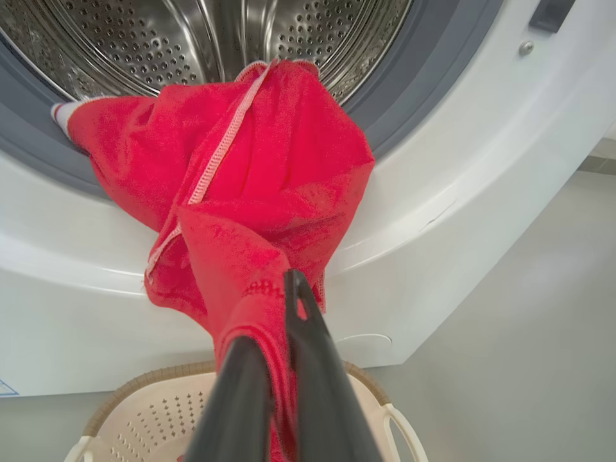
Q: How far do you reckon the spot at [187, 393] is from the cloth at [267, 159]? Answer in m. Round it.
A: about 0.26 m
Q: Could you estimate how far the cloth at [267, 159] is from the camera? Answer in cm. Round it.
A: about 22 cm
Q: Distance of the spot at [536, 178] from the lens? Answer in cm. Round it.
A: about 24 cm
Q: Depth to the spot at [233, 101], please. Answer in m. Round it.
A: about 0.22 m
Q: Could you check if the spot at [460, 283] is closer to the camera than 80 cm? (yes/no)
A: yes
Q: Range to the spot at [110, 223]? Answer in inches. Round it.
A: about 9 in
